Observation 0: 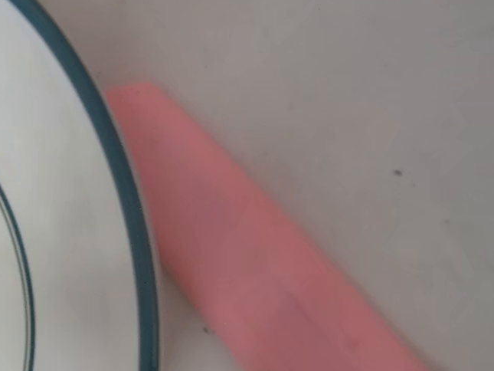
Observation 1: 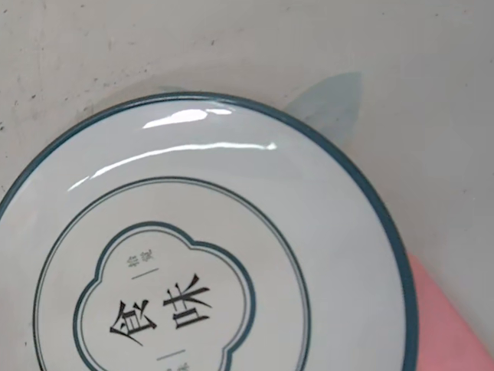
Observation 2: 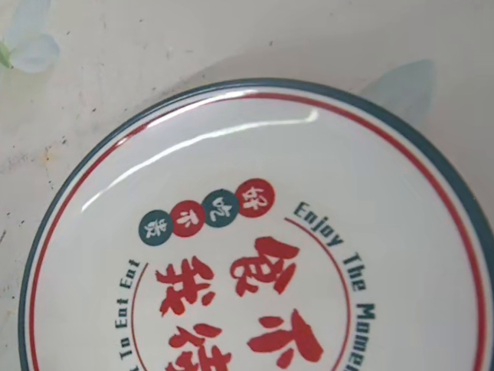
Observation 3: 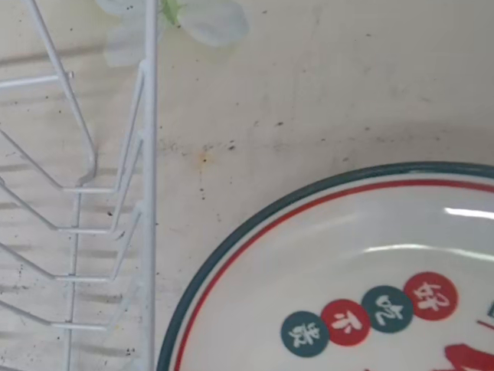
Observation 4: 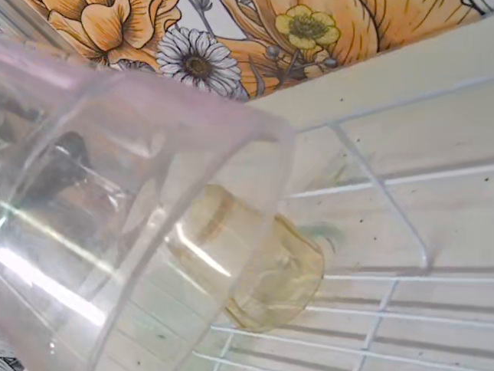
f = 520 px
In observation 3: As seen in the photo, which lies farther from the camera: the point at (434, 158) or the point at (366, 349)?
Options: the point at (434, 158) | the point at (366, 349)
the point at (434, 158)
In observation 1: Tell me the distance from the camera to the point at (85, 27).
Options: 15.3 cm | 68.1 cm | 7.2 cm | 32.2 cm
32.2 cm
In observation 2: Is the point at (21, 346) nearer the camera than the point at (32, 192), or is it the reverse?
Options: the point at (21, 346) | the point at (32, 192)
the point at (21, 346)
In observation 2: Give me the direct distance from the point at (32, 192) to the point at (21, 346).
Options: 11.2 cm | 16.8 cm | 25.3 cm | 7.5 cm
11.2 cm
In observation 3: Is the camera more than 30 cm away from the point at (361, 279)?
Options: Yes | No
No
